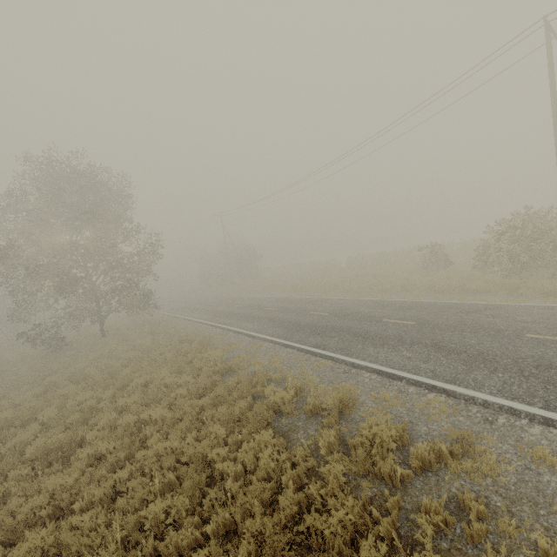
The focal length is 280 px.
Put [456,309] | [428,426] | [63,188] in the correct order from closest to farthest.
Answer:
[428,426] → [456,309] → [63,188]

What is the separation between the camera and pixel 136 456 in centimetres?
709

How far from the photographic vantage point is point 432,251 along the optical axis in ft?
74.5

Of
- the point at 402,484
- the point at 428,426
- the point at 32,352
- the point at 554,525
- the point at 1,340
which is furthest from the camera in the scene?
the point at 1,340

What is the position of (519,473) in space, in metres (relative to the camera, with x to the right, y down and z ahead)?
(3.94, 3.19, 4.56)

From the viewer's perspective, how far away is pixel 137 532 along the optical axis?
16.6ft

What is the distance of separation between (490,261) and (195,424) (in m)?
19.0

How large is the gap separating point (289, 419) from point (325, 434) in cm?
150

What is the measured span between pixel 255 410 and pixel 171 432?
260 cm

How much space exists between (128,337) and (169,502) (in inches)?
719

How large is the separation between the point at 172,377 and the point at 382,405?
329 inches

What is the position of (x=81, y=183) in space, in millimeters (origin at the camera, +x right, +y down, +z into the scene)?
(-12696, -6138, 17938)

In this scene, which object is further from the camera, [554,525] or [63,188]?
[63,188]

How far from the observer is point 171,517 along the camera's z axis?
4.93m

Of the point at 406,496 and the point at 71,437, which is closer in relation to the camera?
the point at 406,496

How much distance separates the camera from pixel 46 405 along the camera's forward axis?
1141 cm

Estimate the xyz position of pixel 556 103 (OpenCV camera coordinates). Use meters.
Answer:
(13.57, -8.56, 13.59)

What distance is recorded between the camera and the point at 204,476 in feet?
19.2

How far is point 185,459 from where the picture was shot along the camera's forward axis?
6.17 m

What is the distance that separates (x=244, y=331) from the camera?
639 inches

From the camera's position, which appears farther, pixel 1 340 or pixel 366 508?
pixel 1 340

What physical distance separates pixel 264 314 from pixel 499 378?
1366 cm
